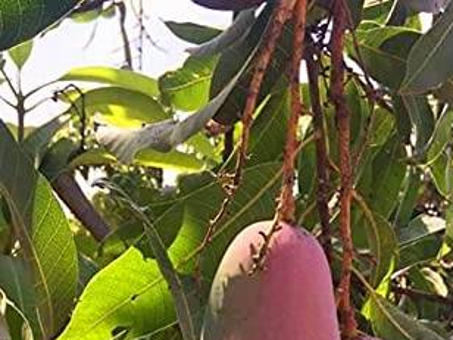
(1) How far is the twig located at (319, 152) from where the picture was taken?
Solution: around 82.4 centimetres
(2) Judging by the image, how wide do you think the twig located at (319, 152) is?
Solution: around 0.5 centimetres
